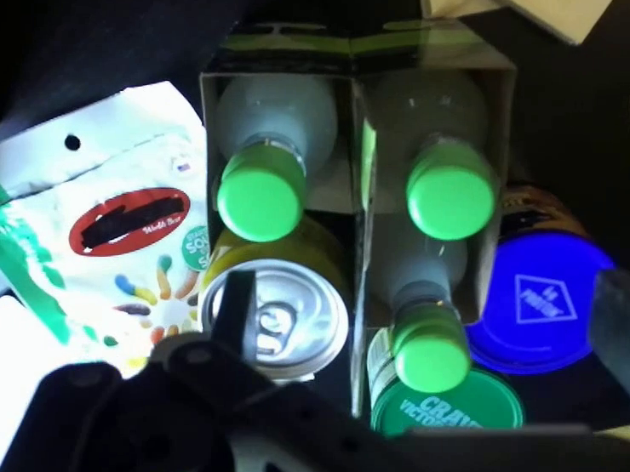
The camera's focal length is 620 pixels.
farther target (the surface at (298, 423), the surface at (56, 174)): surface at (56, 174)
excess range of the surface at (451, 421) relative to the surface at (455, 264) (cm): 11.8
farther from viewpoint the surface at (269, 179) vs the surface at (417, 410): surface at (417, 410)
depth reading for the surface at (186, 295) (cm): 38.1
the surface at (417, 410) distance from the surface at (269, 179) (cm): 21.9
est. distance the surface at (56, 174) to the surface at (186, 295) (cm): 10.2
